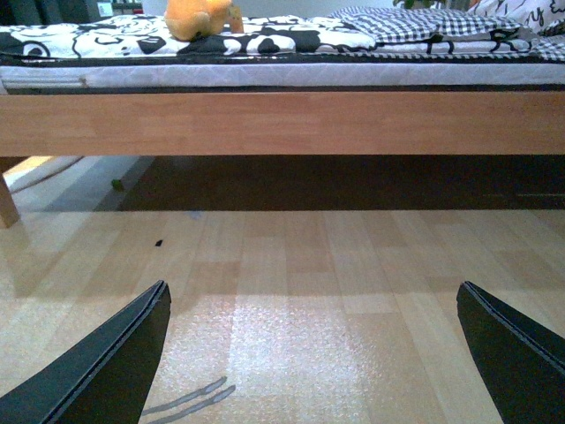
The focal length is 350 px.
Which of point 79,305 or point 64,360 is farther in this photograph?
point 79,305

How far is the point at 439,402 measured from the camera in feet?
2.072

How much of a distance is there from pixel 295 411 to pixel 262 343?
0.551 feet

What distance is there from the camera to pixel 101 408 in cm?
7.0

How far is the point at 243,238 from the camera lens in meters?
1.090

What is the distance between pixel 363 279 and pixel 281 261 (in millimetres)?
231

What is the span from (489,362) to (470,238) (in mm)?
1126

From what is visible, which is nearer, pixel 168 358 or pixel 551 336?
pixel 551 336

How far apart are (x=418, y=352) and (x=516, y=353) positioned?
0.728 m

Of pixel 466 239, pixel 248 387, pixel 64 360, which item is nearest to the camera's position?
pixel 64 360

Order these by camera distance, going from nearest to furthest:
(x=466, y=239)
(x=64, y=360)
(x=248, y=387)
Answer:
1. (x=64, y=360)
2. (x=248, y=387)
3. (x=466, y=239)

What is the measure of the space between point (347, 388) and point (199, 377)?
28.4 cm

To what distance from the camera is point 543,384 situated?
73 mm

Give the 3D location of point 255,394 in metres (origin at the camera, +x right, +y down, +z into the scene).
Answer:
(-0.049, 0.328, 0.643)

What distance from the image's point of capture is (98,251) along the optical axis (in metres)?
1.044

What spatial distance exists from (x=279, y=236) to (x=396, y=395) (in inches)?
22.62

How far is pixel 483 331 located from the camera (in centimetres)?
9.0

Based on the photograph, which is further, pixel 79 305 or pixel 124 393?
pixel 79 305

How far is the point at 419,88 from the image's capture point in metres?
0.889

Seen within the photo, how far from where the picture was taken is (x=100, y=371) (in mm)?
70

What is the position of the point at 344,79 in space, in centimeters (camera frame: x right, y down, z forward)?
(15.7, -34.3, 88.2)

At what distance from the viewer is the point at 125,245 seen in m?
1.065

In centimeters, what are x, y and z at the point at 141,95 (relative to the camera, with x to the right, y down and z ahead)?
(-35.3, -30.2, 87.7)
